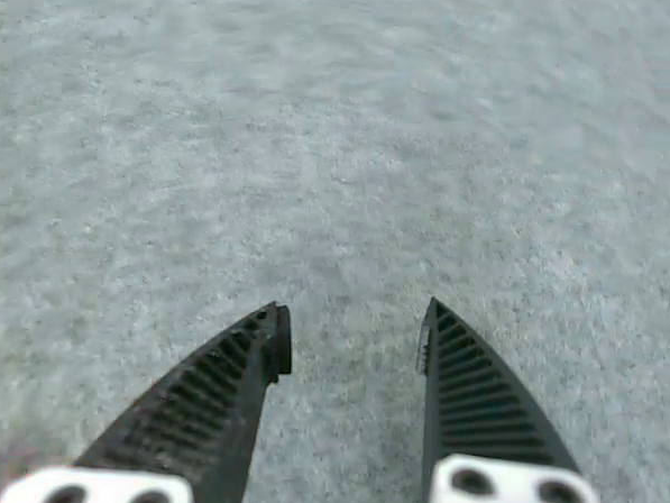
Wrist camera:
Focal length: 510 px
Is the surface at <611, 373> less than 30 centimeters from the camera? Yes.
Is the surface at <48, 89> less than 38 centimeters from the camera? Yes.
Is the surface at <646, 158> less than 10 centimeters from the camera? No.
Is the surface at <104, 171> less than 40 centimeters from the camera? Yes.
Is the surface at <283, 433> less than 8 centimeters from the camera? No.
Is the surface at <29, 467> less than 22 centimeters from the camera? Yes.
